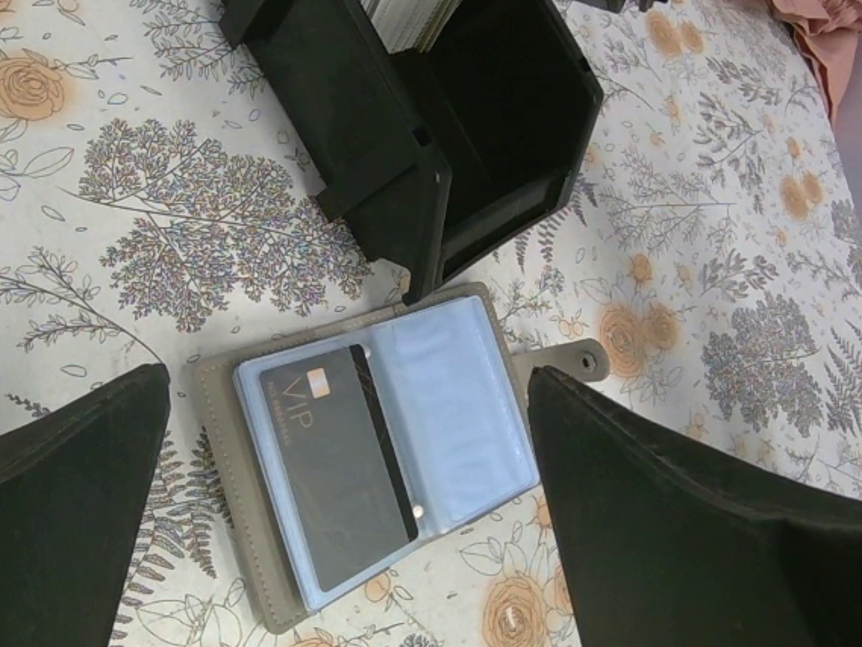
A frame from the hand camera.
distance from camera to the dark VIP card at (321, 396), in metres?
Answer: Around 0.260 m.
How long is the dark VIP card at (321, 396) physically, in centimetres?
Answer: I'd put the dark VIP card at (321, 396) at 8.3 cm.
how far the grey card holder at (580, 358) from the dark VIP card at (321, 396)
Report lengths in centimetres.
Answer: It's about 13.4 cm.
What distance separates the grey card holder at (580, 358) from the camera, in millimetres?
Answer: Maybe 315 mm.
